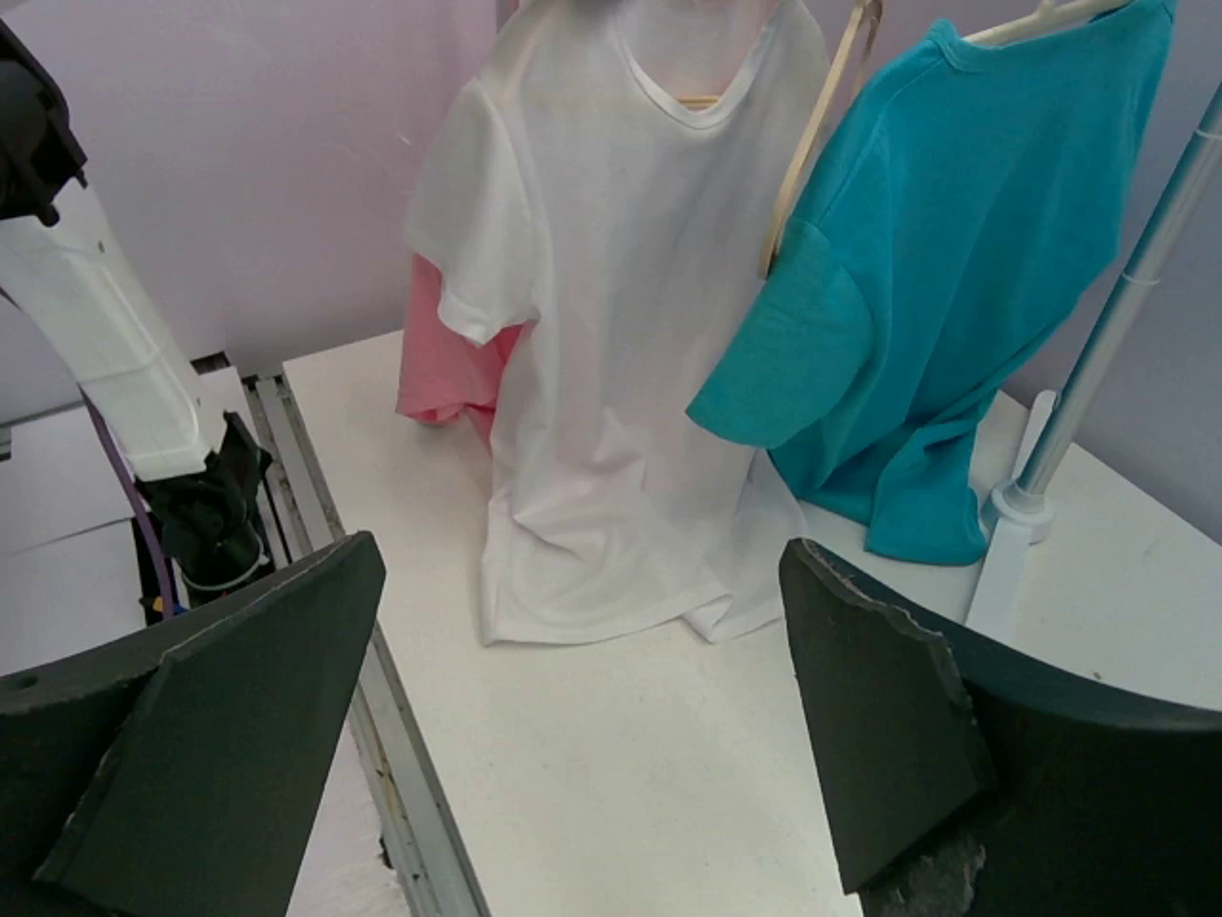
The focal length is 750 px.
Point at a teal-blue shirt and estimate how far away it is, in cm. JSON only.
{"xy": [957, 249], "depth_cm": 53.5}
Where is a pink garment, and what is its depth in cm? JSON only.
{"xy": [449, 363], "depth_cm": 61.7}
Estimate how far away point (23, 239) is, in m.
0.397
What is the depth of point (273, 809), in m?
0.105
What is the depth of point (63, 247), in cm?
40.8
